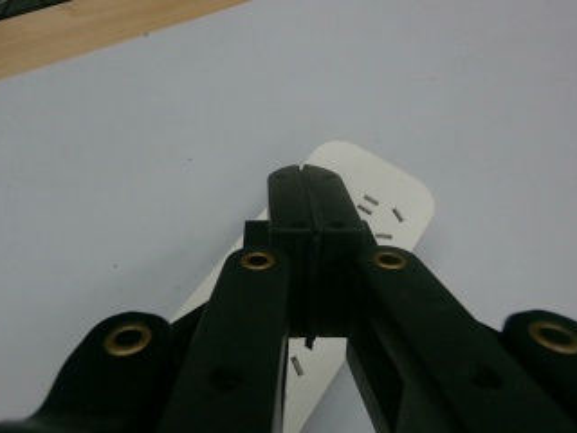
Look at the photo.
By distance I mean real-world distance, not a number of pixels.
- distance from the spot at (x=464, y=145) to the spot at (x=130, y=213): 21 centimeters
- depth to the spot at (x=390, y=125): 26 centimeters
- the spot at (x=401, y=22) vs the spot at (x=464, y=145) nearer: the spot at (x=464, y=145)
